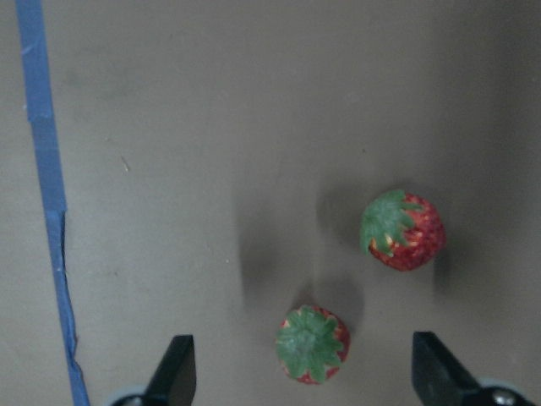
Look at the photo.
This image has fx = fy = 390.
How far away does the surface at <437, 276> sit from the point where this was shot (millimeters)? Leave out the unit. -> 181
In this picture, how far from the camera is the surface at <78, 245> (millimeters)? Leave out the unit. -> 172
How far from the camera would you say the surface at <24, 209> is (millimeters)? Leave out the unit. -> 168
